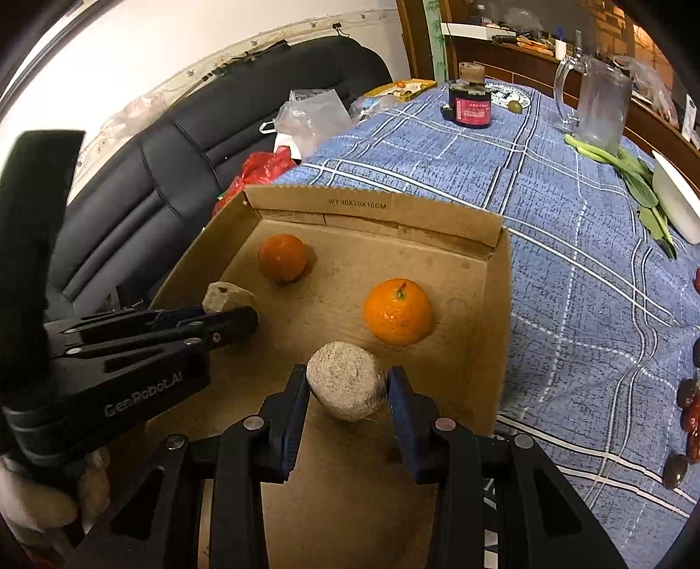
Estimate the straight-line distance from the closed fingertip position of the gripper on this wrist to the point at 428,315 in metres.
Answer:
0.05

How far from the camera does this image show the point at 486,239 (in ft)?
0.49

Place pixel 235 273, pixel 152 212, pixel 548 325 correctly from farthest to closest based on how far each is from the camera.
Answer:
pixel 152 212 → pixel 235 273 → pixel 548 325

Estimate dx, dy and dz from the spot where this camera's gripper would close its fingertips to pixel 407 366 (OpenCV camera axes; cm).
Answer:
(3.3, -0.1, 1.3)

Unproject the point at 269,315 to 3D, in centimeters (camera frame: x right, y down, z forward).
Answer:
(-5.1, 0.9, 17.4)

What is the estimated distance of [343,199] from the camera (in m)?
0.18

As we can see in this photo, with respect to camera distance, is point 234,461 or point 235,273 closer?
point 234,461

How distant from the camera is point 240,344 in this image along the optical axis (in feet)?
0.55

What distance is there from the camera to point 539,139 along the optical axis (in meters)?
0.23

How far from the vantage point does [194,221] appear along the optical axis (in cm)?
79.7

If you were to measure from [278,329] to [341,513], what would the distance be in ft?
0.38

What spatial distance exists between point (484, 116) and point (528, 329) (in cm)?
28.6

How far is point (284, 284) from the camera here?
185 millimetres

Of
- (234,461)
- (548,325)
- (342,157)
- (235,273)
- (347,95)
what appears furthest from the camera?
(347,95)

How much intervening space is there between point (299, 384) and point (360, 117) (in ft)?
2.98

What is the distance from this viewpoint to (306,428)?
0.13m

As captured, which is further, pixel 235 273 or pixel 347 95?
pixel 347 95

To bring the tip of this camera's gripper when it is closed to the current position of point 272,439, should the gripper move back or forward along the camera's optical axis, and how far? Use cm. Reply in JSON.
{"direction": "back", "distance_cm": 5.8}

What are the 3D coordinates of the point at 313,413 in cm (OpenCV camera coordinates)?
(-1.8, 6.0, 13.7)

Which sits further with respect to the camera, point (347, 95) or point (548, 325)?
point (347, 95)

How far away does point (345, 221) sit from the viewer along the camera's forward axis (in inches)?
7.64

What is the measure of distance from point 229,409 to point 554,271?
0.788ft

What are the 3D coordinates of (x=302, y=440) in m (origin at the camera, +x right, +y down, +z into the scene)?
(-0.023, 0.074, 0.129)

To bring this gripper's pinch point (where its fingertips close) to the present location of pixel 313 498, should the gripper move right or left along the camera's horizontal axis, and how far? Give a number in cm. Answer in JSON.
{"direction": "left", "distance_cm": 1.8}

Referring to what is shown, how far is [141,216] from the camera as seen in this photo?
0.70 m

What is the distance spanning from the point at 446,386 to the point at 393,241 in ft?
0.35

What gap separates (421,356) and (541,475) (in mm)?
99
